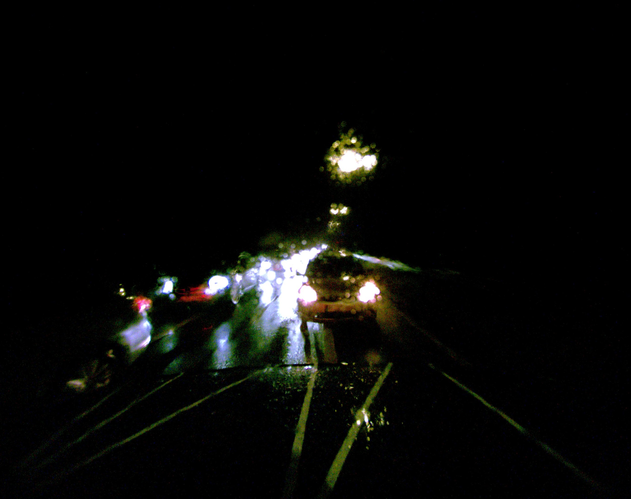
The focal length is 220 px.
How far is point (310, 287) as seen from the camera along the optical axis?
4672 millimetres

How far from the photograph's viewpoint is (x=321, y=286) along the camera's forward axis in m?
4.63

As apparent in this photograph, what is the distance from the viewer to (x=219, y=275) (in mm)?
6597

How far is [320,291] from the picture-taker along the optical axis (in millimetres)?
4438

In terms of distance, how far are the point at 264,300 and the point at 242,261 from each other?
1604 mm

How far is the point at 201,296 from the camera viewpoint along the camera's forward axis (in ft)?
18.7

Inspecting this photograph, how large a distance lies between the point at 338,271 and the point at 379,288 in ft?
11.1

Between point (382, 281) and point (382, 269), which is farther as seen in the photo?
point (382, 269)

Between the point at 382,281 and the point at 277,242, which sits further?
the point at 382,281

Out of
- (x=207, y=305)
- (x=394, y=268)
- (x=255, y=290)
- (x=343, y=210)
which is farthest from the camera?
(x=343, y=210)

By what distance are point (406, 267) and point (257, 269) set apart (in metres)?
6.33

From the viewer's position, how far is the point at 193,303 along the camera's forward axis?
220 inches

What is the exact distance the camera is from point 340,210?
51.8m

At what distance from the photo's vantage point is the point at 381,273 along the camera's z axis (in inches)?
488

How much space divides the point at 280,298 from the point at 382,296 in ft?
11.3

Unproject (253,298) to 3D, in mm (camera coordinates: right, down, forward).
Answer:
(-2293, 1665, 8033)

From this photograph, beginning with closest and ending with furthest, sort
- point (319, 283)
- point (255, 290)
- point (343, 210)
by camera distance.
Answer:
point (319, 283) → point (255, 290) → point (343, 210)

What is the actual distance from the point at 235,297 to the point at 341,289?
141 inches

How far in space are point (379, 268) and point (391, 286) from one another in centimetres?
518

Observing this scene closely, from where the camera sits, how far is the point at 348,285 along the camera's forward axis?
15.1ft

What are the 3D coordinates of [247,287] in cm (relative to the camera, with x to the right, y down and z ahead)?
(-239, 123, 764)

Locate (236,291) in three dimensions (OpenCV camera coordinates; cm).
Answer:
(-242, 118, 670)

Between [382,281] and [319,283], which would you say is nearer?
[319,283]
